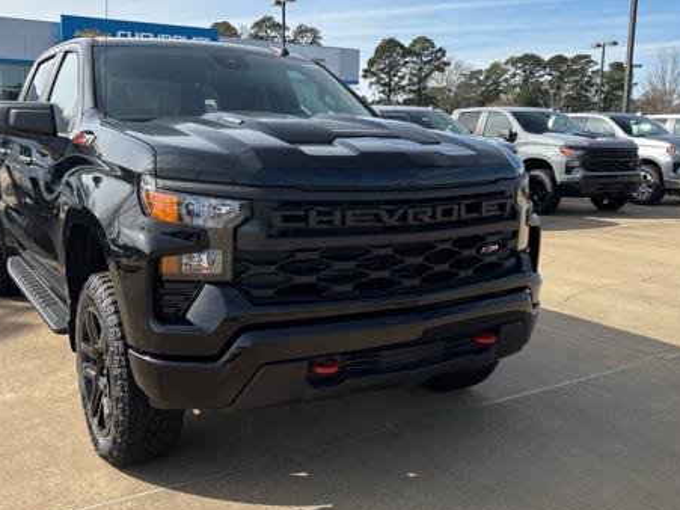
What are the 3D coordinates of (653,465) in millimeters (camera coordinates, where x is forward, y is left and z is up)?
(3130, -1375, -921)

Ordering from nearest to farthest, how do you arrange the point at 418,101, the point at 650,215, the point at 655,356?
the point at 655,356 < the point at 650,215 < the point at 418,101

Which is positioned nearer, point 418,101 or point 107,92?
point 107,92

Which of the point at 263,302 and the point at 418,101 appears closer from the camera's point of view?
the point at 263,302

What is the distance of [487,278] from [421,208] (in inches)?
19.5

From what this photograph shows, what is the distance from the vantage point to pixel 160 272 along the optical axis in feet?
8.50

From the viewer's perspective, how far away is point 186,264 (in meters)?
2.58

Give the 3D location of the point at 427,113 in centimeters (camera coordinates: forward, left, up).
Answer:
(1173, -144, 232)

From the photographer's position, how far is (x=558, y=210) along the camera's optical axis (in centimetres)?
1322

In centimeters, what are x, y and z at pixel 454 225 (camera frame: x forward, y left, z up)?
(289, -46, 12)

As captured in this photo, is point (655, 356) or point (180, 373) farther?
point (655, 356)

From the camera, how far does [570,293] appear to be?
6.23 metres

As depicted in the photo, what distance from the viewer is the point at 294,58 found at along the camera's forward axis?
4.63 metres

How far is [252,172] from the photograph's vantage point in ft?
8.42

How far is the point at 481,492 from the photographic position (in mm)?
2903

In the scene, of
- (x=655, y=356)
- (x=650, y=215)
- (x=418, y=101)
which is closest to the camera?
(x=655, y=356)

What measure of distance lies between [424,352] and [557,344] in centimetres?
227

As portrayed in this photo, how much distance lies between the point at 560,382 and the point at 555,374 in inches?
5.0

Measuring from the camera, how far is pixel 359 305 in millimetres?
2660

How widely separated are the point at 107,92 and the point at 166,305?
1529 mm

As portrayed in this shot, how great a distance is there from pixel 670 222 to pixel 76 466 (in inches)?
412

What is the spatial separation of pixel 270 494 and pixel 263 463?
258 millimetres

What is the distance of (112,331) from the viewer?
2.85 metres
